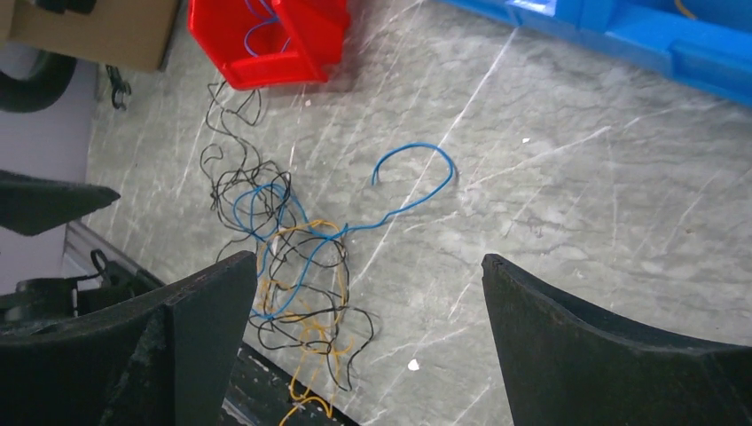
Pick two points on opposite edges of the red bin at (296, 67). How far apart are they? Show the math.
True size ~ 12.7 cm
Edges: (199, 44), (342, 44)
Size in pixels = 342 - 199 = 143 px
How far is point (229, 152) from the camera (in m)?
0.424
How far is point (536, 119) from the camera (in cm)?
24.2
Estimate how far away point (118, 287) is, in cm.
51.7
